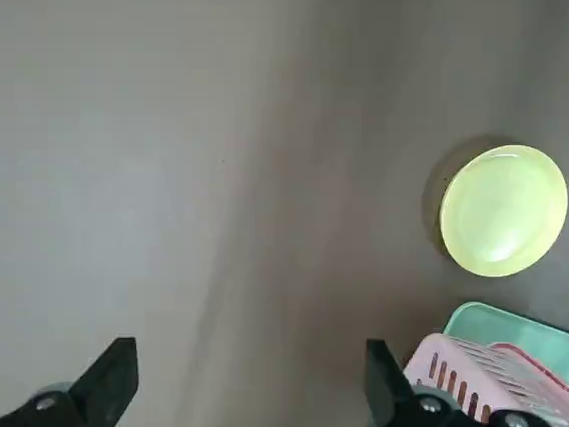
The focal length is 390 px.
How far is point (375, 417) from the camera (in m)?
0.123
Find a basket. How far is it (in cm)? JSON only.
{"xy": [491, 378], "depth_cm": 22.6}
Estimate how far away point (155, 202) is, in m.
0.497
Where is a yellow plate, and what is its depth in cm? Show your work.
Position in the image: (503, 212)
Edge pixels: (455, 259), (552, 162)
Apparent size = sqrt((552 - 455)^2 + (259 - 162)^2) = 137 px
Real size ≈ 18.4 cm
Depth = focal length * real size / apparent size = 390 * 18.4 / 137 = 52.4 cm
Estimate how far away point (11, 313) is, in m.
0.510
